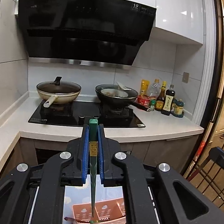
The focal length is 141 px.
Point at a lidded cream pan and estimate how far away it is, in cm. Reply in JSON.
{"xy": [58, 91], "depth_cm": 90.1}
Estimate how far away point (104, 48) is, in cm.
106.0
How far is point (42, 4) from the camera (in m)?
0.697
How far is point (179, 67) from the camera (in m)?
1.217
